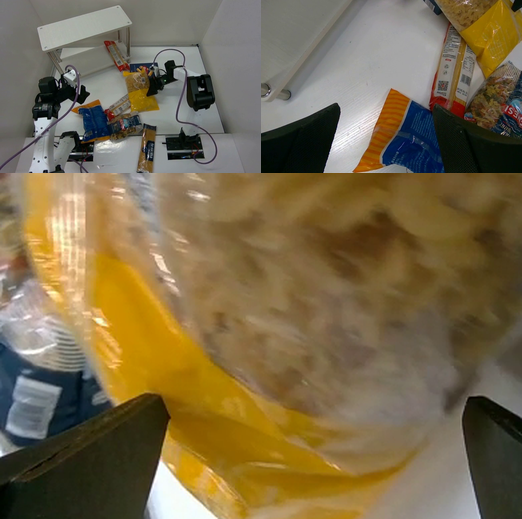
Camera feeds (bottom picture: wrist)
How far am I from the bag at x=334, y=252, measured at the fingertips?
6.4 cm
